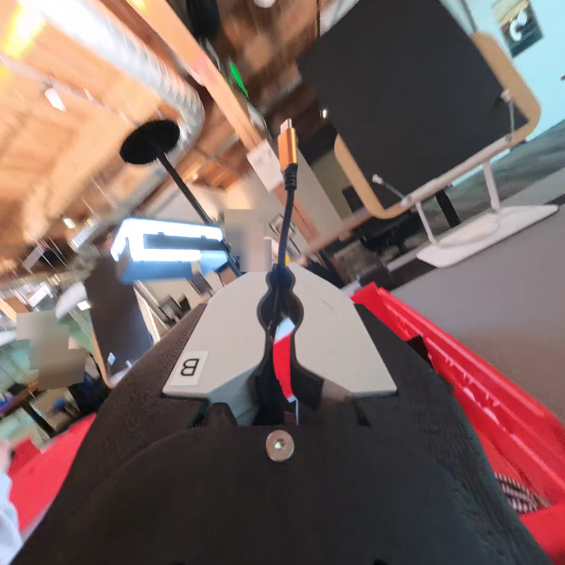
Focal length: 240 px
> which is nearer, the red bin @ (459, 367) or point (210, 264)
red bin @ (459, 367)
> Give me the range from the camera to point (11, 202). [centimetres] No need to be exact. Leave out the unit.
328
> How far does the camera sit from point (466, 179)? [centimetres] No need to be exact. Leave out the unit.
397
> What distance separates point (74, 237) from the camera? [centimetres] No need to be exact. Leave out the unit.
373
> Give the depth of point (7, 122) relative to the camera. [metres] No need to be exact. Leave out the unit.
2.40
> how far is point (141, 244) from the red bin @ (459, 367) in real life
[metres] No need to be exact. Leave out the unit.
0.64
